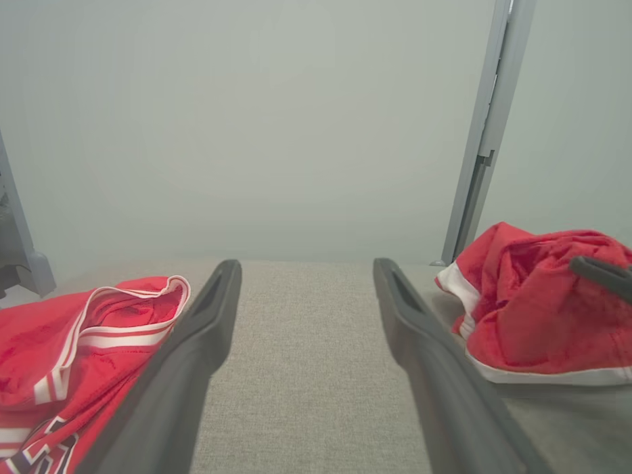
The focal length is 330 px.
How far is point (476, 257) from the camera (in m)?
0.319
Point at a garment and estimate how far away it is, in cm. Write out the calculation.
Position in the image: (551, 330)
Edge pixels: (564, 383), (568, 232)
Apparent span = sqrt((568 - 564)^2 + (383 - 232)^2) = 151 px
Actual span ≈ 11.4 cm
Depth = focal length * actual span / apparent span = 330 * 11.4 / 151 = 24.9 cm
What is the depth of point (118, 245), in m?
0.740
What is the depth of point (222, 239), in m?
0.745
